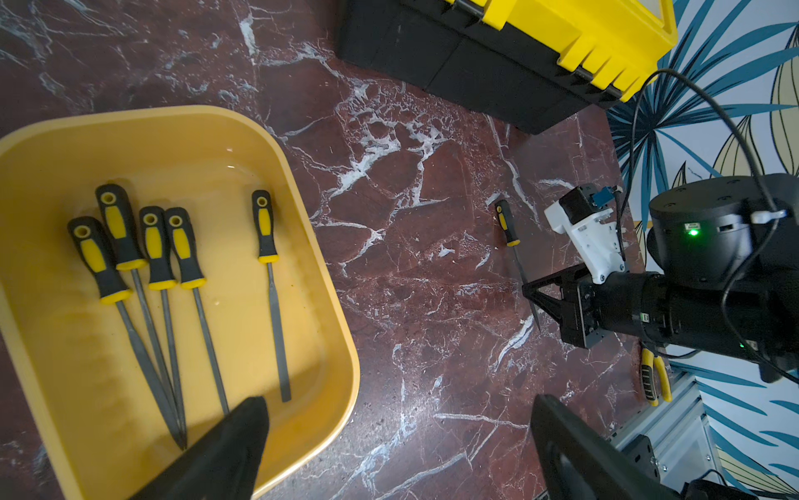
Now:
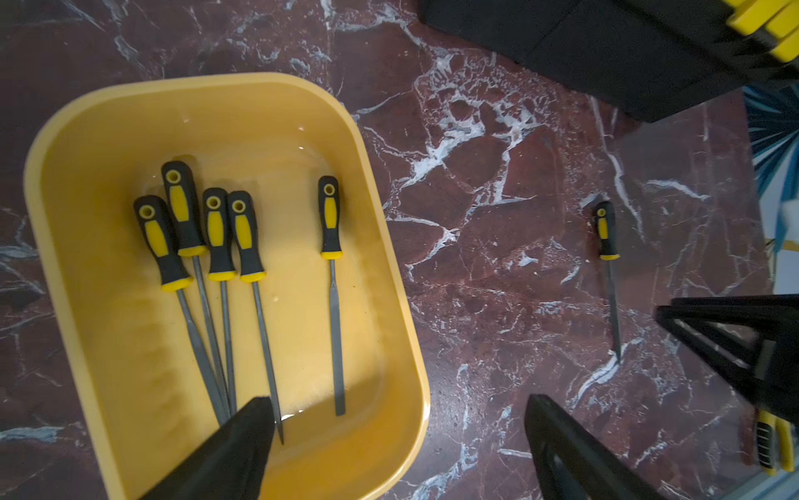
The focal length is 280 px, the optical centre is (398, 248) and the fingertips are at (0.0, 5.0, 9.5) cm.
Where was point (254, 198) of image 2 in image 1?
[190, 213]
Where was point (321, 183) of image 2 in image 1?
[254, 196]
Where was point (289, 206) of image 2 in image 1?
[224, 218]
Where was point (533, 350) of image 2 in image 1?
[457, 326]
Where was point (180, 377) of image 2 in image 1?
[124, 383]
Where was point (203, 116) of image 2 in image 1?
[135, 144]
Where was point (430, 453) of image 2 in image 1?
[372, 425]
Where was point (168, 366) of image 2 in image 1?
[111, 374]
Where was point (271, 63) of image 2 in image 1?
[200, 94]
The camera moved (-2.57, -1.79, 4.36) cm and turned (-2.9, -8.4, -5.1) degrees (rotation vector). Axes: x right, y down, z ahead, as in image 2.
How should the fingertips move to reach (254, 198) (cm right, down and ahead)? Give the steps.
Match in image 1: (190, 213)
Lens distortion: small, but non-square pixels can throw off triangulation
Depth ≈ 21.5 cm
Right of the camera ≈ -11.1 cm
Down from the camera ≈ -3.6 cm
Offset = (right, down, depth) - fingertips = (-11.1, -3.6, 21.5) - (0.0, 5.0, 9.5) = (-11.1, -8.6, 12.0) cm
Between the fingers? no
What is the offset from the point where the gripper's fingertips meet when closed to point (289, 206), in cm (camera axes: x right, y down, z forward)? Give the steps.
Match in image 1: (224, 218)
Lens distortion: small, but non-square pixels can throw off triangulation
Depth ≈ 22.2 cm
Right of the camera ≈ -8.7 cm
Down from the camera ≈ -3.1 cm
Offset = (right, down, depth) - fingertips = (-8.7, -3.1, 22.2) - (0.0, 5.0, 9.5) = (-8.7, -8.1, 12.7) cm
Between the fingers? no
